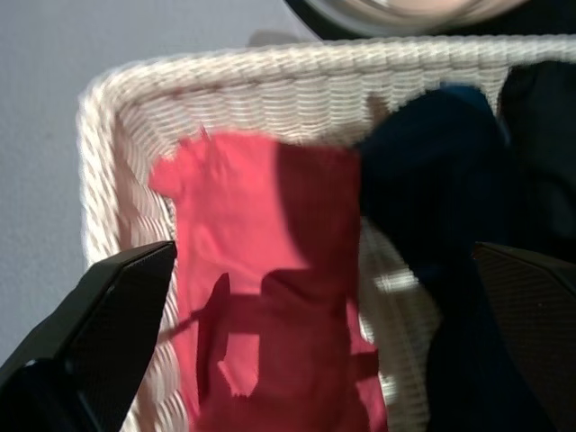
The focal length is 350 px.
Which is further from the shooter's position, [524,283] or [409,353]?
[409,353]

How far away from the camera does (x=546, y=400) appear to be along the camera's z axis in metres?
0.075

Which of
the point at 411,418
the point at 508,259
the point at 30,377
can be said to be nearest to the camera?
the point at 30,377

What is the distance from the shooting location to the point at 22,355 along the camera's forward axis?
0.063m

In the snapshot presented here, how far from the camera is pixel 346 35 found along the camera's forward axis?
0.332 m

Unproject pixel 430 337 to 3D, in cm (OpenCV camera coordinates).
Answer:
(10.0, 7.9, 23.9)

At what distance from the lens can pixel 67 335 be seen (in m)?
0.067

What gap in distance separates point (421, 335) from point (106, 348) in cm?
21.5

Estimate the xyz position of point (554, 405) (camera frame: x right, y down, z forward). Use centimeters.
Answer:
(5.7, 3.9, 7.4)

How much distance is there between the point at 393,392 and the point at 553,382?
172 millimetres

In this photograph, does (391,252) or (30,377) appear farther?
(391,252)

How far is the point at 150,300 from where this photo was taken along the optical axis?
98mm

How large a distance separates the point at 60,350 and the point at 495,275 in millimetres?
102

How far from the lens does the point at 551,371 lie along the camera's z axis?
0.244 feet

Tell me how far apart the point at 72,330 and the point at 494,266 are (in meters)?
0.101

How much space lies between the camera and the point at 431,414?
22.3 cm

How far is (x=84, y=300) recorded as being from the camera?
0.252 ft
